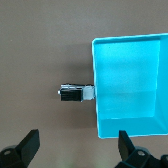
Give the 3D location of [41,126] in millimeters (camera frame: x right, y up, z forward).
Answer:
(-176, -178, 566)

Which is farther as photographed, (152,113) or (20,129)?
(20,129)

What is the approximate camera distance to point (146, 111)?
0.52 meters

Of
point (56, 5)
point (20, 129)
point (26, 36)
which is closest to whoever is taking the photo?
point (56, 5)

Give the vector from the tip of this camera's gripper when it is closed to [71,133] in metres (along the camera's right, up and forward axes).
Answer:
(-0.046, -0.146, 0.404)

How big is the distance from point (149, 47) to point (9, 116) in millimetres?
594

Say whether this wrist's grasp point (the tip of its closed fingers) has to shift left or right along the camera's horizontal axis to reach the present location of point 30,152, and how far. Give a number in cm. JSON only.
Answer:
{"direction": "left", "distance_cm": 4.6}

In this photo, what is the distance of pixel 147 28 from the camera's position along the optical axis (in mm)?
433

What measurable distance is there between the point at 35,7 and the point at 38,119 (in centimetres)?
40.5

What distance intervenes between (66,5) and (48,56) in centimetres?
17.5

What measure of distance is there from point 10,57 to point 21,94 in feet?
0.47

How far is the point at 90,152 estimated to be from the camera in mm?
593

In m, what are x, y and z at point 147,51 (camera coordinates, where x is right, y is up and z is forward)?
(0.216, 0.112, 0.453)

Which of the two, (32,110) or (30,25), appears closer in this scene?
(30,25)

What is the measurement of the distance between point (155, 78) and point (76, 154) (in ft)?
1.52

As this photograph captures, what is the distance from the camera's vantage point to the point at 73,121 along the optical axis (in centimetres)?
55.0

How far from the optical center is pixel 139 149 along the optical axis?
0.351ft

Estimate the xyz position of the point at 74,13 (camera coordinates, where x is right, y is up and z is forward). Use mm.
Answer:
(-29, 224, 432)

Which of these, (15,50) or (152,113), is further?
(152,113)

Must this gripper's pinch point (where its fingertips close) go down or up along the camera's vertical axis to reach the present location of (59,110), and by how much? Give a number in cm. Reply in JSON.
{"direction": "down", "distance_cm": 4.3}

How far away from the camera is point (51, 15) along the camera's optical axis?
1.434ft

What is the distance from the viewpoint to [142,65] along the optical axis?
0.47m

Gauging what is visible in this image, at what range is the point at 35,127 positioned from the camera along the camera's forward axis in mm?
568

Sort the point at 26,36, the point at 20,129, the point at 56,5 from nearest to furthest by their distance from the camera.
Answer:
the point at 56,5 < the point at 26,36 < the point at 20,129

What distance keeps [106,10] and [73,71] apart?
8.98 inches

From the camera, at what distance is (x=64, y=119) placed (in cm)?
55.1

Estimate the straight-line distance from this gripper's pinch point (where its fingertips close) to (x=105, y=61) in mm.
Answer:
349
